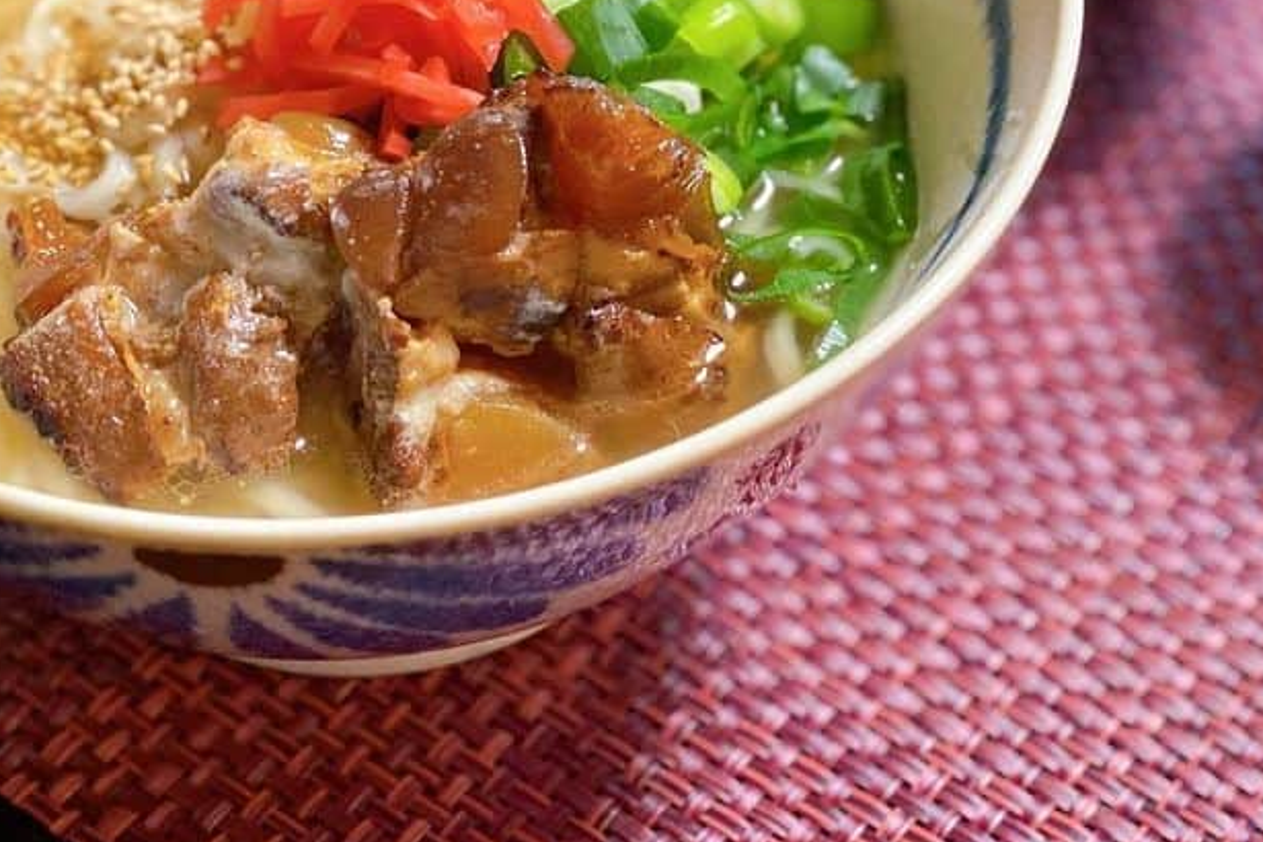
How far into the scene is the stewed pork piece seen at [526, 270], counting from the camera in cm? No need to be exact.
34 cm.
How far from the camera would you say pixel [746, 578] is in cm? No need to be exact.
37 cm.
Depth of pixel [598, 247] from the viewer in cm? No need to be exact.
34 cm.
